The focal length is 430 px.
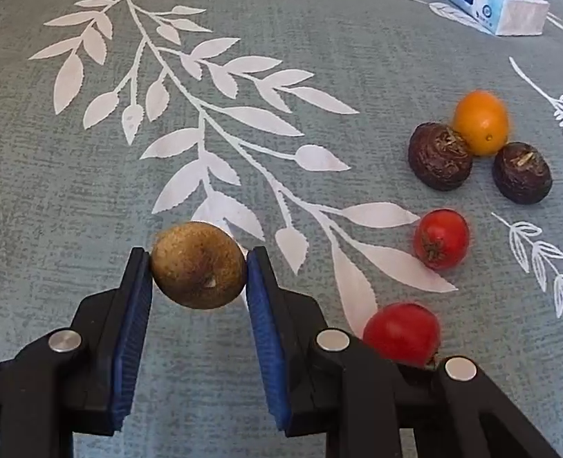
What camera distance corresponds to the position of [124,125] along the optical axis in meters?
0.21

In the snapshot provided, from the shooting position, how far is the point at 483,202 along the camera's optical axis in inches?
8.67

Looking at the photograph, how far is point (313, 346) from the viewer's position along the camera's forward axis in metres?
0.08

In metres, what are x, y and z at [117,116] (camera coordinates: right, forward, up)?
(-0.089, 0.214, 0.060)

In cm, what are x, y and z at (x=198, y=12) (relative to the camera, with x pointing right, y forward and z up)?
(-5.8, 28.5, 16.1)

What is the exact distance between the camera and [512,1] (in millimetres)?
319

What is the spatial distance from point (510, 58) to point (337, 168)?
237 millimetres

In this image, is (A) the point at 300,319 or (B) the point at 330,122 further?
(B) the point at 330,122

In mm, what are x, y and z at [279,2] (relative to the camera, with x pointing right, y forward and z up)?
(3, 313, 182)

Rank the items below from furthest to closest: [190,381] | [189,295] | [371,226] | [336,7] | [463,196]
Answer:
1. [336,7]
2. [463,196]
3. [371,226]
4. [190,381]
5. [189,295]

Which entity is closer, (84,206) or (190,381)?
(190,381)

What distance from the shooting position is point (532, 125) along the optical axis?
27.1 cm

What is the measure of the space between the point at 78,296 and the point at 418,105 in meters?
0.23

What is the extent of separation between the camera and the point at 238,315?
163mm

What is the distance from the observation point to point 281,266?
0.18m

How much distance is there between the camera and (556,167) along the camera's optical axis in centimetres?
24.8

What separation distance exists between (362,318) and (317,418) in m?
0.10

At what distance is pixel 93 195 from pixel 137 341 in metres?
0.11

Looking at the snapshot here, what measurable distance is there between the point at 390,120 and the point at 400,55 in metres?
0.08

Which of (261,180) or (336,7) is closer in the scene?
(261,180)

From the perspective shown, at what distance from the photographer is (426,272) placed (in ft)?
0.62

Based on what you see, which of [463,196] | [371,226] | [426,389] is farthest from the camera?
[463,196]

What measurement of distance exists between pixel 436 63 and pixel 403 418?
0.948 ft
